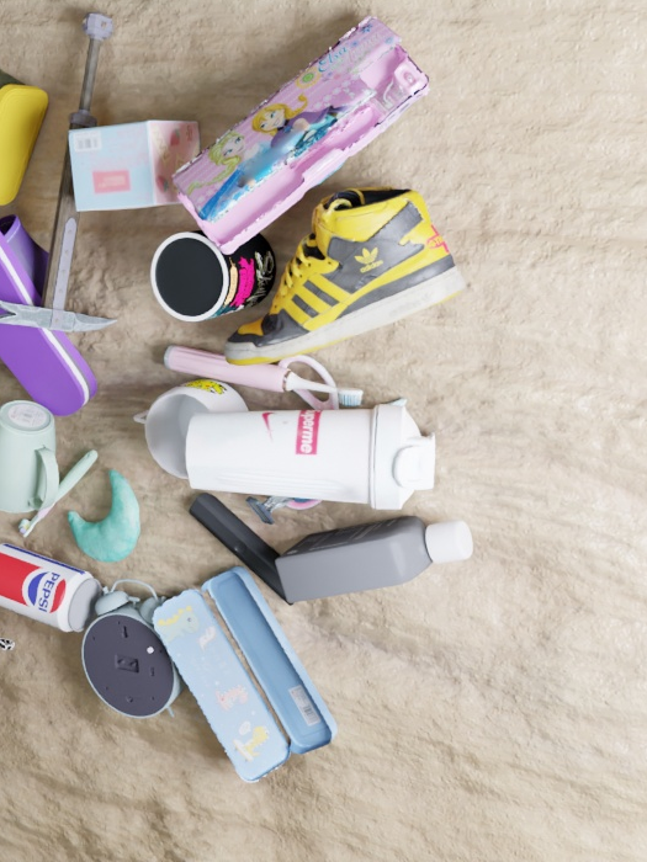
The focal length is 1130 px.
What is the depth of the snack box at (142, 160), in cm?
108.9
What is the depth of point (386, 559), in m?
1.033
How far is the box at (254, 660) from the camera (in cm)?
118.9
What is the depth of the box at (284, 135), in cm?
96.6
